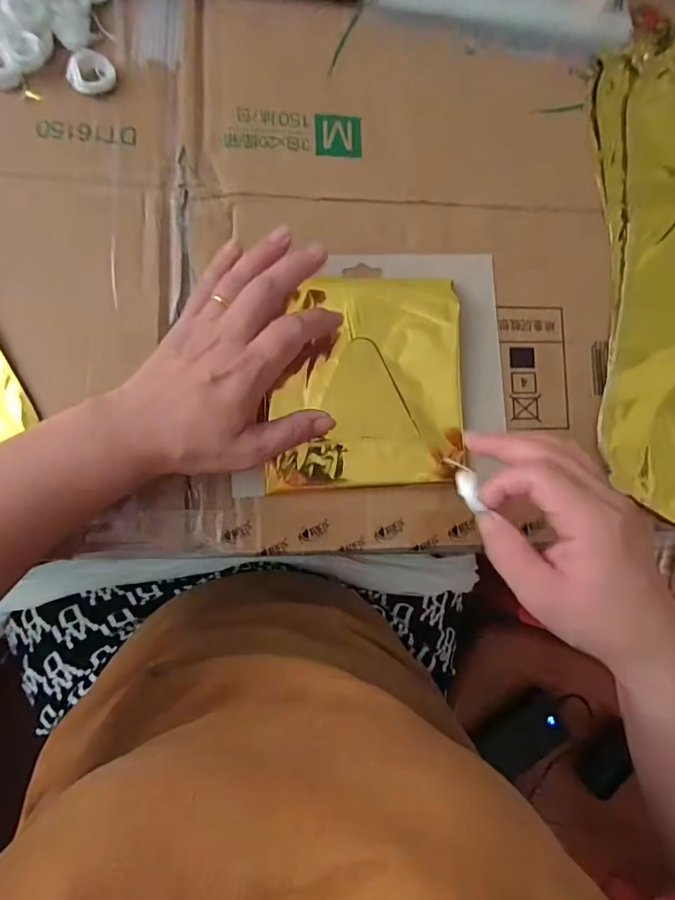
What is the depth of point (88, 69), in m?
0.304
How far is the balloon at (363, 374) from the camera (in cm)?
31.0
